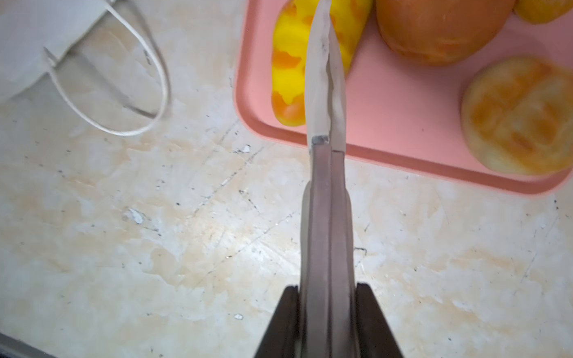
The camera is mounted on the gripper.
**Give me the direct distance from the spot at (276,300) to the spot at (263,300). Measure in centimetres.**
Roughly 1.1 cm

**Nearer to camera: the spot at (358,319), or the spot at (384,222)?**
The spot at (358,319)

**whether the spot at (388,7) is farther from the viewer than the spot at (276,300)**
No

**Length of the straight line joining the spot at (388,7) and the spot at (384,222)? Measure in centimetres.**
Roughly 15.4 cm

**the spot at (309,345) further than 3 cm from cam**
Yes

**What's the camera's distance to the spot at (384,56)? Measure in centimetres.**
Roughly 20.2 cm

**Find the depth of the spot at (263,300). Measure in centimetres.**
Roughly 26.1 cm

